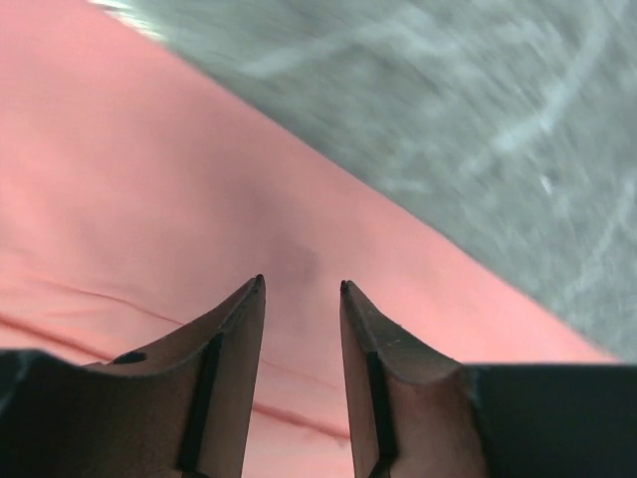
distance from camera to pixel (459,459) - 3.6 centimeters
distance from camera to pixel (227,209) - 17.1 centimeters
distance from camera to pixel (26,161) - 13.7 centimeters
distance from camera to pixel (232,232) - 17.6 centimeters
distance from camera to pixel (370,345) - 8.5 centimeters
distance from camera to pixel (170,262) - 17.0 centimeters
